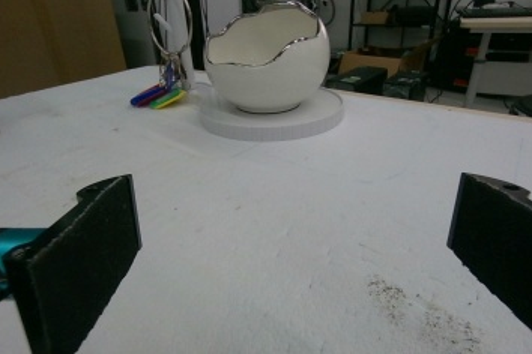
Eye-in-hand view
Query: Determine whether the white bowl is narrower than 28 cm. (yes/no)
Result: Yes
